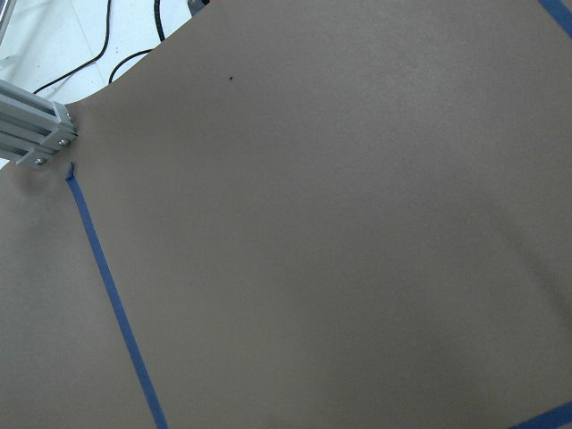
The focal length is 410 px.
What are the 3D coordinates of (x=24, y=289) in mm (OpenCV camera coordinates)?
(-257, 74, 403)

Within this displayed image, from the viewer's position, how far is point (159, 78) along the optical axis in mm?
383

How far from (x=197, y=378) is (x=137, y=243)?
126 mm

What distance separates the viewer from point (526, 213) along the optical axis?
26.1 cm

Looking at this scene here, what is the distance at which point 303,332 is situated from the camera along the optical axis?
300 mm

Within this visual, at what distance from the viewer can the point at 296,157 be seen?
1.059 feet

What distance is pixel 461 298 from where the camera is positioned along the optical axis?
266 millimetres

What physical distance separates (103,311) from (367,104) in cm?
28.5

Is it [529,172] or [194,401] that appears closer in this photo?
[529,172]

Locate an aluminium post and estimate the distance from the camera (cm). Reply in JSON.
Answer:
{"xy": [36, 135], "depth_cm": 37.7}

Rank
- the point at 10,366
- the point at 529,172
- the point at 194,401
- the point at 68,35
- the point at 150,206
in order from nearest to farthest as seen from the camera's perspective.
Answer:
1. the point at 529,172
2. the point at 194,401
3. the point at 150,206
4. the point at 10,366
5. the point at 68,35

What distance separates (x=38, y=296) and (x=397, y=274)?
0.335 m

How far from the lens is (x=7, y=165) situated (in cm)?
43.6

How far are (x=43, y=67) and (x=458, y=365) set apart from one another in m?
0.653

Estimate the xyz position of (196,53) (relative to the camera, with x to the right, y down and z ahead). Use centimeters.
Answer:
(-8.2, -14.4, 37.2)

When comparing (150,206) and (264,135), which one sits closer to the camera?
(264,135)

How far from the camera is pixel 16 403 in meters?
0.385

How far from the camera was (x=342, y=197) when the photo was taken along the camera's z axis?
0.305 m
